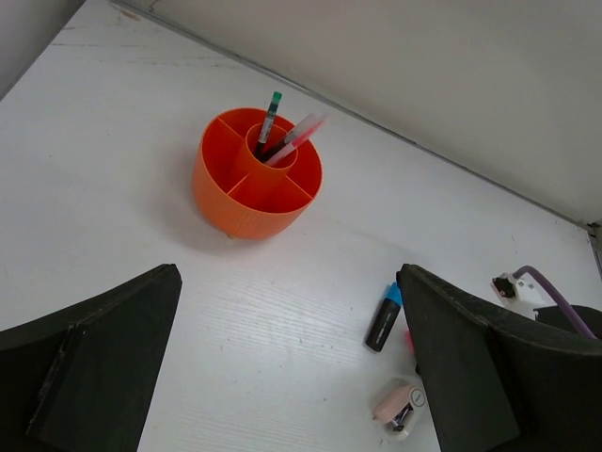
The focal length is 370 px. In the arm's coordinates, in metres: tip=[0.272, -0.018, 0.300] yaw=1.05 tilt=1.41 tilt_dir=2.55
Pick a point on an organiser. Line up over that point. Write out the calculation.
Organiser: at (249, 198)
Spot straight below the gripper: (185, 370)
Error right in the picture ≈ 0.038 m
Error up in the picture ≈ 0.191 m
Picture right, in the arm's axes = (cos(yaw), sin(yaw)) = (cos(1.05), sin(1.05)) = (0.498, 0.867)
Picture up, in the arm's axes = (-sin(yaw), cos(yaw)) = (-0.867, 0.498)
Move = error right * picture right + error up * picture up = 0.038 * (0.498, 0.867) + 0.191 * (-0.867, 0.498) = (-0.147, 0.128) m
Target = tip + move = (0.272, -0.018) + (-0.147, 0.128) = (0.125, 0.110) m
Length of the move = sqrt((-0.147)^2 + 0.128^2) = 0.195 m
Lined up before moving (within 0.02 m)? 0.195 >= 0.02, so no
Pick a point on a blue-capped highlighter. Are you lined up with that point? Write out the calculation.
Blue-capped highlighter: at (391, 303)
Spot straight below the gripper: (185, 370)
Error right in the picture ≈ 0.263 m
Error up in the picture ≈ 0.101 m
Picture right, in the arm's axes = (cos(yaw), sin(yaw)) = (cos(1.05), sin(1.05)) = (0.498, 0.867)
Picture up, in the arm's axes = (-sin(yaw), cos(yaw)) = (-0.867, 0.498)
Move = error right * picture right + error up * picture up = 0.263 * (0.498, 0.867) + 0.101 * (-0.867, 0.498) = (0.043, 0.278) m
Target = tip + move = (0.272, -0.018) + (0.043, 0.278) = (0.315, 0.260) m
Length of the move = sqrt(0.043^2 + 0.278^2) = 0.281 m
Lined up (within 0.02 m)? 0.281 >= 0.02, so no
